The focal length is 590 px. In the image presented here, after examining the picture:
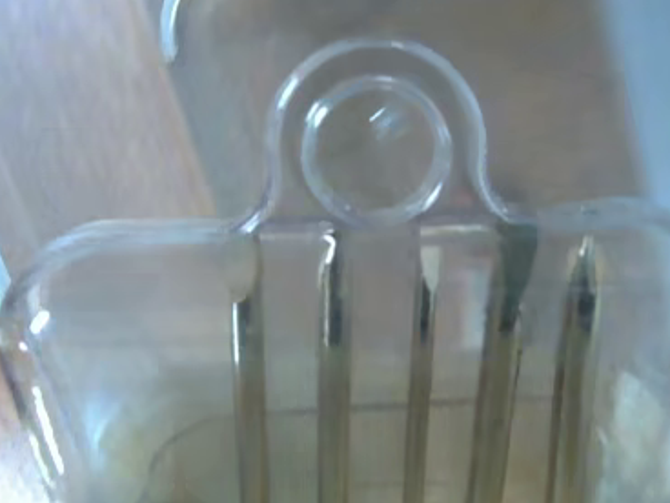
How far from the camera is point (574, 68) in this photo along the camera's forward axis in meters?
0.20

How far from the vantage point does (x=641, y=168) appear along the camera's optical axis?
0.20 metres

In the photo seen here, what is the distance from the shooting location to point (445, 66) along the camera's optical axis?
0.21 metres

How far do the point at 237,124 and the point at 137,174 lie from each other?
4.8cm

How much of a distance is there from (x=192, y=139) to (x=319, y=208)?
57 millimetres

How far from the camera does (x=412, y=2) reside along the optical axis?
0.695 ft

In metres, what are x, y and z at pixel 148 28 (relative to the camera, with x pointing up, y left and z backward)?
(0.086, 0.071, -0.238)

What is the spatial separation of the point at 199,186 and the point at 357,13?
91 millimetres

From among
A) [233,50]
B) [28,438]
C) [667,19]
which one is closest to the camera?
[667,19]

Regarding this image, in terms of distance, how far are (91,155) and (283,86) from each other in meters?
0.09

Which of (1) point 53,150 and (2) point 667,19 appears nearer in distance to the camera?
(2) point 667,19

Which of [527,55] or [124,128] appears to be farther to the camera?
[124,128]

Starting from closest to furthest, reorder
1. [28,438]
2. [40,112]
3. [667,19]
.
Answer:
[667,19]
[40,112]
[28,438]

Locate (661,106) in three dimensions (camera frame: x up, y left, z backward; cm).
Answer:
(5.1, -11.4, -19.8)

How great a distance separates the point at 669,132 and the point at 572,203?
40 millimetres

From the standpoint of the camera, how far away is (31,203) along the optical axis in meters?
0.27

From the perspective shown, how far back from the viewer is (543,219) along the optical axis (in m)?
0.22

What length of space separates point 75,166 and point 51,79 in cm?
3.6

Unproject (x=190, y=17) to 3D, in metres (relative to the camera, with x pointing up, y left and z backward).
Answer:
(0.089, 0.054, -0.234)

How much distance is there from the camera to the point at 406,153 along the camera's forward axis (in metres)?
0.23

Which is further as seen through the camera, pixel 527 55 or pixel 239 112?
pixel 239 112

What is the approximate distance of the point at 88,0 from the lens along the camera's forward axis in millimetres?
243

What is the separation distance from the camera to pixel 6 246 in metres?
0.27
